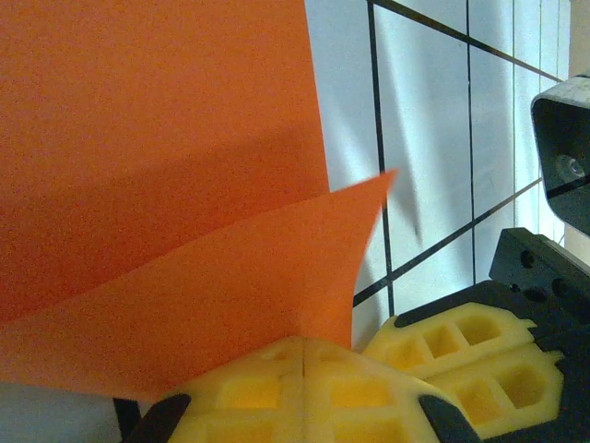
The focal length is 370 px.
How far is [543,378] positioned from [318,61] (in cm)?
10.3

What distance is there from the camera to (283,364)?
7.6 centimetres

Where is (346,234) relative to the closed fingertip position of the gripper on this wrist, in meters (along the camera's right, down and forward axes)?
(0.015, -0.031, 0.020)

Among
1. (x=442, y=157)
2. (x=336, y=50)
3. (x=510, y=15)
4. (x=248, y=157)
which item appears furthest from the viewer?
(x=510, y=15)

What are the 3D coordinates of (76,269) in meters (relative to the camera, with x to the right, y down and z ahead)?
(-0.036, 0.008, 0.060)

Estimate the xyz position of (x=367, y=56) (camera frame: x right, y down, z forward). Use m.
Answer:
(0.025, -0.056, 0.122)

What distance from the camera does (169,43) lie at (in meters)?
0.07

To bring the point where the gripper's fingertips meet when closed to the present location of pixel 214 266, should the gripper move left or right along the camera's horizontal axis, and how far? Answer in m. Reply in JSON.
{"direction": "left", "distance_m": 0.018}

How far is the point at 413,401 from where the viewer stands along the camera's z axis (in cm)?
6.3

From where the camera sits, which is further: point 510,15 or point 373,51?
point 510,15

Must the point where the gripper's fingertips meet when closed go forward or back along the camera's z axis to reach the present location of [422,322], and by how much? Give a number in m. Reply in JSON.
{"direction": "forward", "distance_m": 0.025}

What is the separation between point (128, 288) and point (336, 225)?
62mm

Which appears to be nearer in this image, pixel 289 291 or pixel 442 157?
pixel 289 291

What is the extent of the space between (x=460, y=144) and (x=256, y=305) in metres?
0.16

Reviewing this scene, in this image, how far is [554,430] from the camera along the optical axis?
0.08 m

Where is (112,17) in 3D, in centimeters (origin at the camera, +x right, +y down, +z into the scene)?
(-3.1, -3.6, 6.3)

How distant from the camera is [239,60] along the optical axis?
8.3 centimetres

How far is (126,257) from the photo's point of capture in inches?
2.57

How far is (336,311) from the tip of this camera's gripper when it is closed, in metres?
0.02

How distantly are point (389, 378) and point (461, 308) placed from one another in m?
0.06

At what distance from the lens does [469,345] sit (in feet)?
0.38

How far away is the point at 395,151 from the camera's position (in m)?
0.14

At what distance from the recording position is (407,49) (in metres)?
0.14

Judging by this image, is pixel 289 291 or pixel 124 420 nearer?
pixel 124 420

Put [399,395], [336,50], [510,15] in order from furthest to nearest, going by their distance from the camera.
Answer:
[510,15] > [336,50] > [399,395]

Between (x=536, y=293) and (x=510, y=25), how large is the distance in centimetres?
22.2

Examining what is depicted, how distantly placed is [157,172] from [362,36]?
8.7 centimetres
